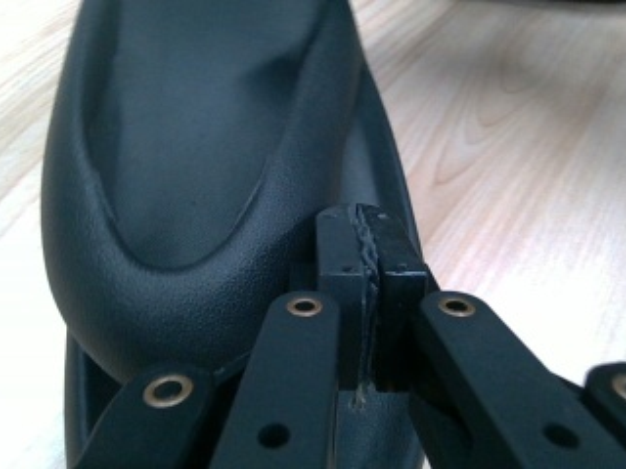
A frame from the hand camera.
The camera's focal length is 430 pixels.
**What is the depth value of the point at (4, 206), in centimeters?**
About 13.8 centimeters from the camera.

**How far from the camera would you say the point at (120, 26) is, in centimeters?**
The depth is 16.3 centimeters.

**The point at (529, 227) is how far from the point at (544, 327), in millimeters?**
That's roughly 45 millimeters.

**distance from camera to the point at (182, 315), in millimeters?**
Maybe 96 millimeters.

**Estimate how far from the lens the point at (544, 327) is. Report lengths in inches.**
About 6.9 inches.

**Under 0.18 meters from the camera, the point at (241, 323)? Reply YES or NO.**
YES

